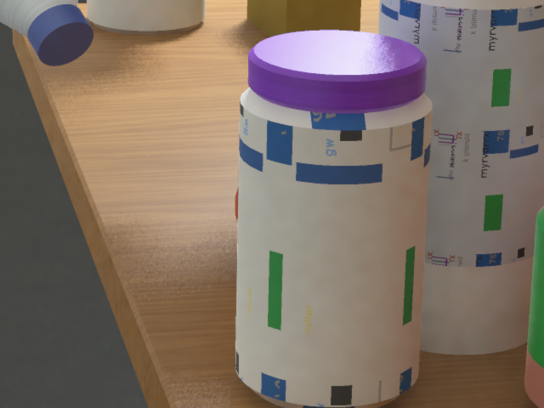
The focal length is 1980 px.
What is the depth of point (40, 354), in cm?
274.0
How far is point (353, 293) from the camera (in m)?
0.759
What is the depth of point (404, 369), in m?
0.785
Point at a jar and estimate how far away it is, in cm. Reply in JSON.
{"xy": [331, 218], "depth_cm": 74.8}
